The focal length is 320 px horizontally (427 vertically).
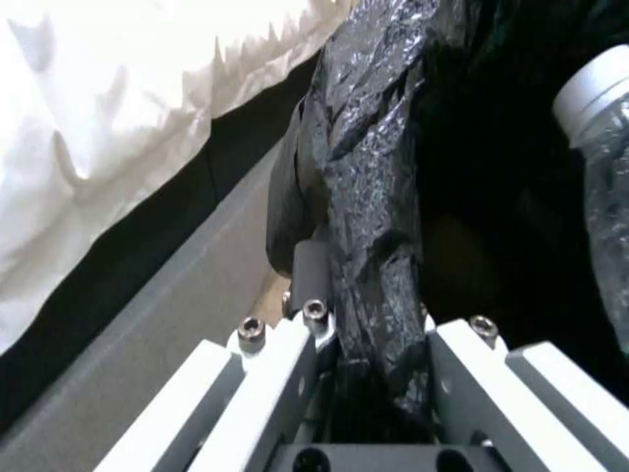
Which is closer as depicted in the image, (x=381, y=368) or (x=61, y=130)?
(x=381, y=368)

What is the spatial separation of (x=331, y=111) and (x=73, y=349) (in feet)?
1.259

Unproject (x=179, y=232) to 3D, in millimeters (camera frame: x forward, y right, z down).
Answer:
(489, -205, -4)

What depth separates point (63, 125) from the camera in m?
0.273

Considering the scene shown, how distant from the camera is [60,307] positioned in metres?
0.331

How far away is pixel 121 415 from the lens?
0.397 meters

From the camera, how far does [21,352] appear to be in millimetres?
302

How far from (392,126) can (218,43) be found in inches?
16.42

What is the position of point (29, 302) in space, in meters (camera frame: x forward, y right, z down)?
(0.266, -0.237, 0.042)

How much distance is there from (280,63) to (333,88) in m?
0.614

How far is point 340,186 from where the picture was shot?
99mm

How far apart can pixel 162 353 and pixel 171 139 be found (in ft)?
0.731

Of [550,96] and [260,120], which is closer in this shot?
[550,96]

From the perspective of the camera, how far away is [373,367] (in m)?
0.085

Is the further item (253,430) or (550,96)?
(550,96)

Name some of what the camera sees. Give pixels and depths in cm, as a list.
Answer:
- bag (373, 216): 9.2 cm

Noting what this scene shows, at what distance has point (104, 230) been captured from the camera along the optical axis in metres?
0.351

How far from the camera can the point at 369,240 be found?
9.0cm
